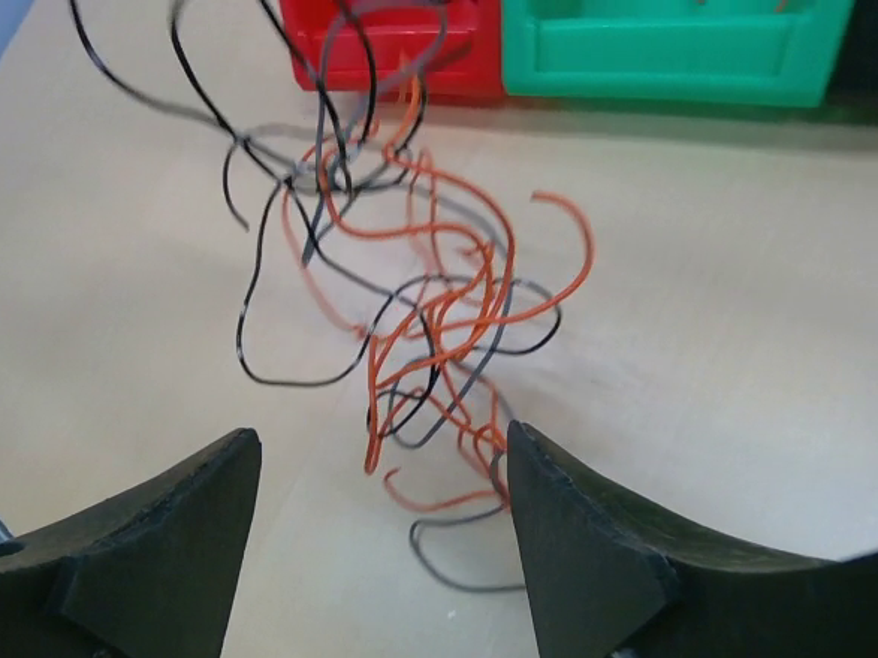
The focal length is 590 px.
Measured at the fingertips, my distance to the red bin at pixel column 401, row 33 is 21.5 cm.
